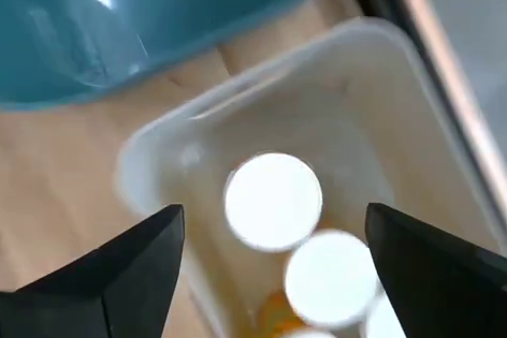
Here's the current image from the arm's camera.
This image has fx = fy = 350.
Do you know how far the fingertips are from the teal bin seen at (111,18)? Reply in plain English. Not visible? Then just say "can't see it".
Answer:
Estimated at 175 millimetres.
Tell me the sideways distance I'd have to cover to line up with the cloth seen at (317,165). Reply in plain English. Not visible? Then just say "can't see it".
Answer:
can't see it
